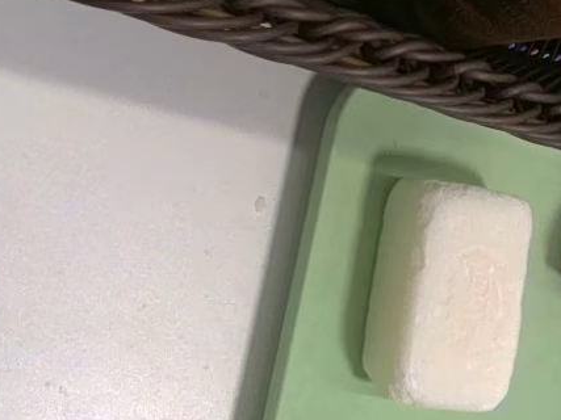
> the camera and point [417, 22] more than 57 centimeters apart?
no
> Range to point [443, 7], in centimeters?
That's 28.9 centimeters.
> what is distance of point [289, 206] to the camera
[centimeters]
Looks like 32.7 centimeters.
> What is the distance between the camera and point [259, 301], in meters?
Around 0.323 meters.
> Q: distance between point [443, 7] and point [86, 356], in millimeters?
Around 169 millimeters, point to point.
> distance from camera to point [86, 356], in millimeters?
I'd say 290 millimeters.
